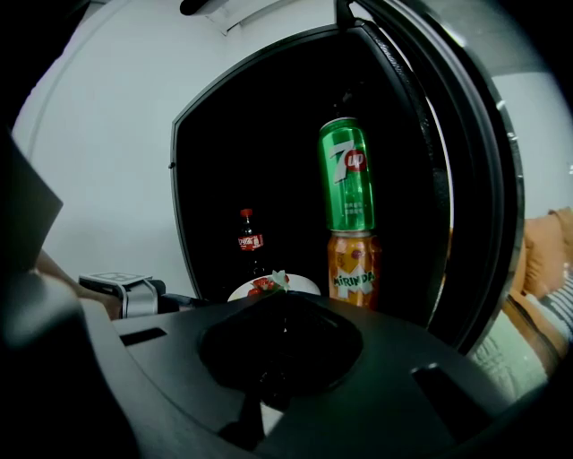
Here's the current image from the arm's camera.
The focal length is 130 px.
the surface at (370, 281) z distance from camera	109 millimetres
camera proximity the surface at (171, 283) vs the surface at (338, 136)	The surface at (338, 136)
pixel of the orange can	(353, 267)
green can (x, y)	(346, 175)
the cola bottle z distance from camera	281 millimetres
